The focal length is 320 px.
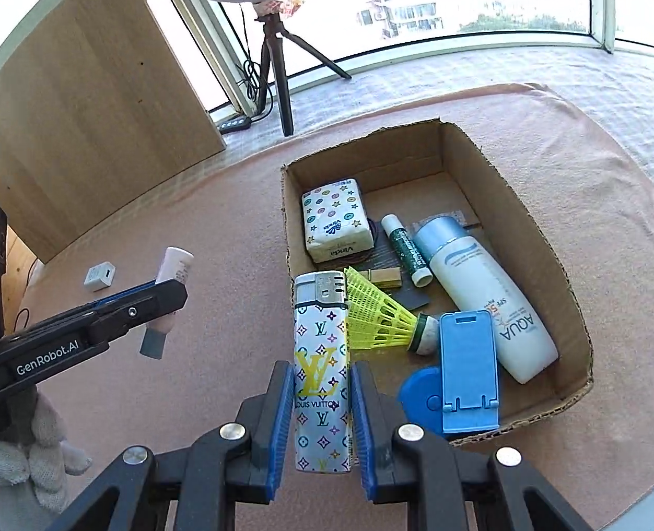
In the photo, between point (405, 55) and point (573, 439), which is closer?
point (573, 439)

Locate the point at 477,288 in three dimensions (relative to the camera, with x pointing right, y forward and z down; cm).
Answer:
(10.5, 20.7, 1.5)

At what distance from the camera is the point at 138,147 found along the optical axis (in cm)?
46.1

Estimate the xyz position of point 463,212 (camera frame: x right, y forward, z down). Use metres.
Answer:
(0.127, 0.279, -0.051)

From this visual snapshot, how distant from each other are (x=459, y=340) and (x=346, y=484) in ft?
0.418

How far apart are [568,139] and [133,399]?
1.952 ft

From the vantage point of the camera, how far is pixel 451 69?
469 millimetres

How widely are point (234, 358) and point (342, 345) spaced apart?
183mm

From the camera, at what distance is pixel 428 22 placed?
48.8 cm

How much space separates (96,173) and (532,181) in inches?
26.46

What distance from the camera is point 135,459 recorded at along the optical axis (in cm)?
5.6

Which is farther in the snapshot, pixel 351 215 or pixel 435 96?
pixel 435 96

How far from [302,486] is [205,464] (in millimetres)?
179

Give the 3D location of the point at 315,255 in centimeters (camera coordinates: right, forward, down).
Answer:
(-1.0, 27.1, -0.9)

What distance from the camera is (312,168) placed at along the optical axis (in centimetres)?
30.3

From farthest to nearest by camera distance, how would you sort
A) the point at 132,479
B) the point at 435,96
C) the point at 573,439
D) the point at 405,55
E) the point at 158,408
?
the point at 405,55
the point at 435,96
the point at 158,408
the point at 573,439
the point at 132,479

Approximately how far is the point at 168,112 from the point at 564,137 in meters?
0.574

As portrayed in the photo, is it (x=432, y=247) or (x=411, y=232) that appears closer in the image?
(x=432, y=247)

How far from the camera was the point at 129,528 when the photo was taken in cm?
3.6

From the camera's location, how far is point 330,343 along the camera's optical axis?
4.77 inches

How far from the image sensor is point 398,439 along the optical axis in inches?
2.77

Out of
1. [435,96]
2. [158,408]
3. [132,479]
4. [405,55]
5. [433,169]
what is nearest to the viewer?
[132,479]

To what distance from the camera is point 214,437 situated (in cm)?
6.9
